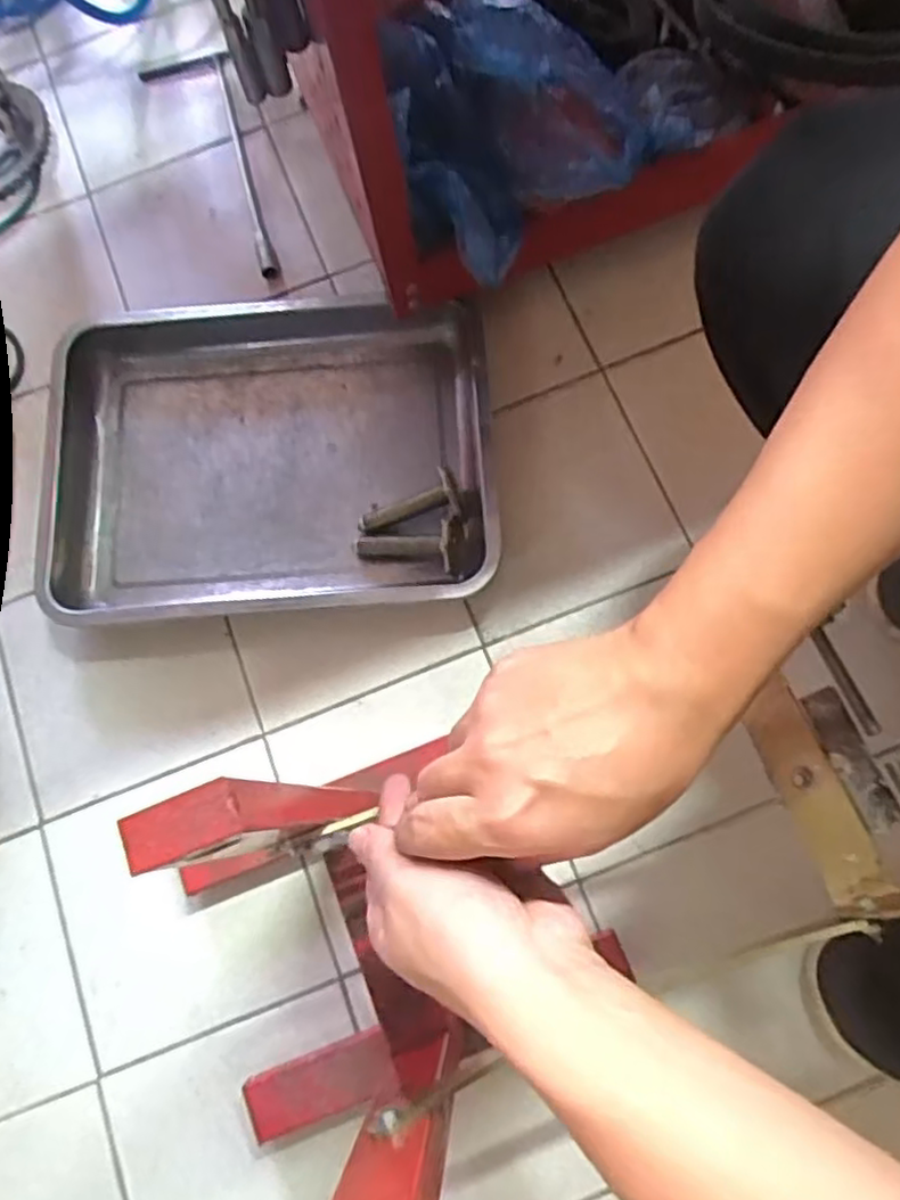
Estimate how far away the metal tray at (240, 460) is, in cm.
67.4
